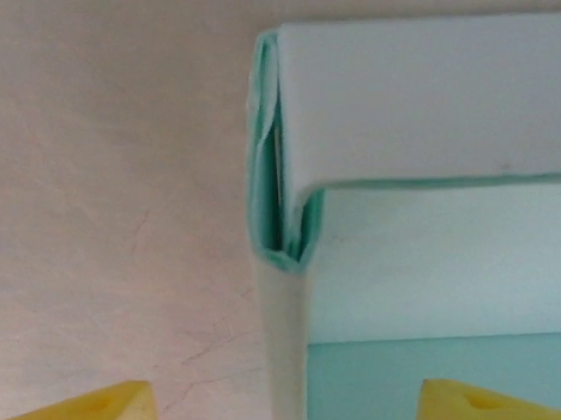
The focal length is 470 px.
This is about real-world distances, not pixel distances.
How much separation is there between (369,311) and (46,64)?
9.9 cm

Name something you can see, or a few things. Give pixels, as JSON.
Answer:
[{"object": "narrow side strip", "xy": [284, 381]}]

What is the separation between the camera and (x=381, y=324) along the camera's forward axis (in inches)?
5.41

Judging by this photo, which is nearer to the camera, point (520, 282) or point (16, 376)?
point (520, 282)

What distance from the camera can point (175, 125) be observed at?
0.278ft

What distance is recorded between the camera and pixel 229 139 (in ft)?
0.287

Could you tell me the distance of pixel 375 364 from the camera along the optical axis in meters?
0.137

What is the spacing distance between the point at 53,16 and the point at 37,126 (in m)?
0.022

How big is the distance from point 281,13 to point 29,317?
0.365 feet

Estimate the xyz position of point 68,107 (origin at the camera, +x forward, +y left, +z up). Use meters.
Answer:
(0.081, 0.036, 0.018)

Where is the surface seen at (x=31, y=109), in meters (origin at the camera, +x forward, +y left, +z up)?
(0.082, 0.043, 0.017)

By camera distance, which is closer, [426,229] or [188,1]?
[188,1]

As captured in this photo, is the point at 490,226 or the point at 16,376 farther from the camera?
the point at 16,376

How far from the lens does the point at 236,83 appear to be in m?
0.079

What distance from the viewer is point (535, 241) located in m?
0.111

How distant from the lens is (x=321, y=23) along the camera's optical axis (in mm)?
70

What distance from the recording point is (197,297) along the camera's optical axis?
12.6cm

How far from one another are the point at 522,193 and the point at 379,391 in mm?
68
